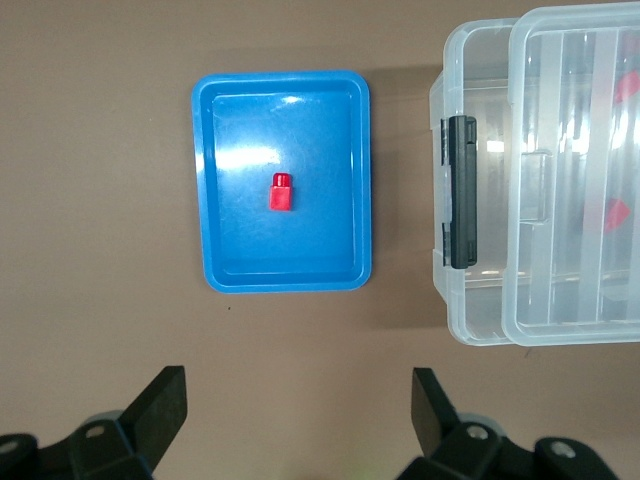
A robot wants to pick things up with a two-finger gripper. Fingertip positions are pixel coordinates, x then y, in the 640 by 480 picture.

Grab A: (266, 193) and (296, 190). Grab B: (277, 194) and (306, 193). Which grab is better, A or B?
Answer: A

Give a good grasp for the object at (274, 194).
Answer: [[266, 191], [297, 192]]

